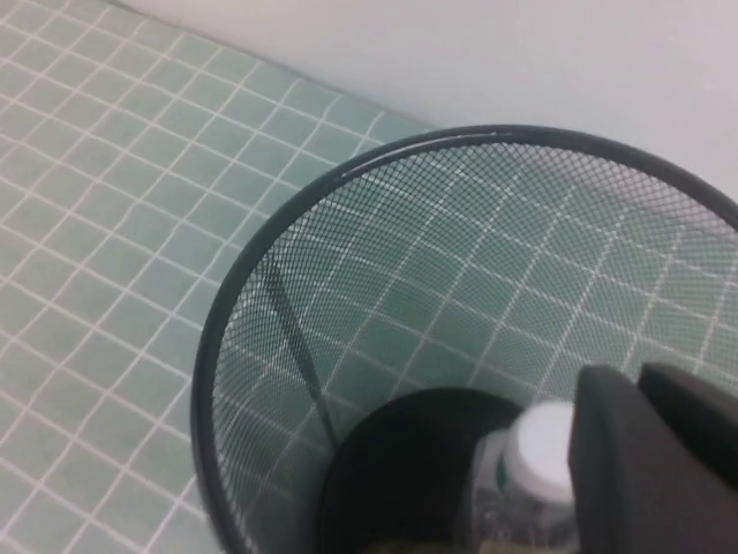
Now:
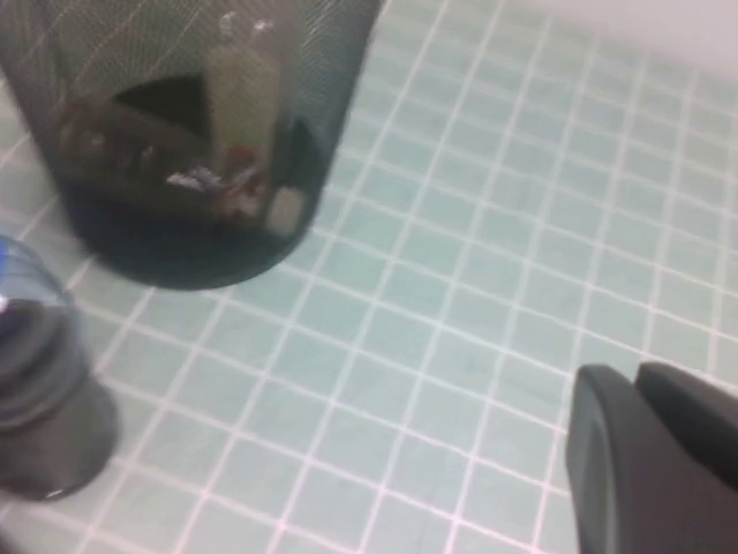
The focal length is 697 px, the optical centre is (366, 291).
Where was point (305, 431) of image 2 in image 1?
out of view
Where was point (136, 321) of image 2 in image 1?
out of view
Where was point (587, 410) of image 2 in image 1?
on the gripper
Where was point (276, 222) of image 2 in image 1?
out of view
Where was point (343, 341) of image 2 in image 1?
out of view
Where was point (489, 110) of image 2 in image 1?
out of view
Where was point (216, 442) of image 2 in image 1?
out of view
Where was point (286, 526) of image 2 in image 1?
out of view
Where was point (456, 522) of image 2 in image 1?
out of view
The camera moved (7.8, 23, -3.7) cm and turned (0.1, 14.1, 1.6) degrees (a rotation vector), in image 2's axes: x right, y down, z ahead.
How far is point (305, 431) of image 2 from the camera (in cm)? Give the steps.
Match in image 1: out of view, so can't triangulate
Depth by eye ~ 44.8 cm
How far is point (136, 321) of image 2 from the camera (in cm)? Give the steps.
Match in image 1: out of view, so can't triangulate
Depth by eye ~ 47.5 cm
